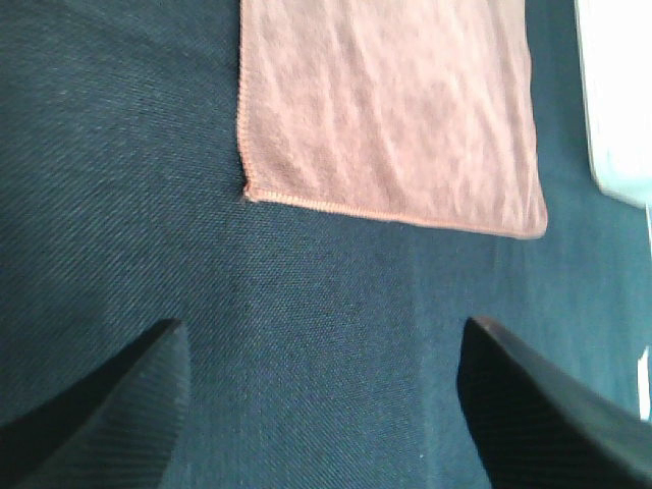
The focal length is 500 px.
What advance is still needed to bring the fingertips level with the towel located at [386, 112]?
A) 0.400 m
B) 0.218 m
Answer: B
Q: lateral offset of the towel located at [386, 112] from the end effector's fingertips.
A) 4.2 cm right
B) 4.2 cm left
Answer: A
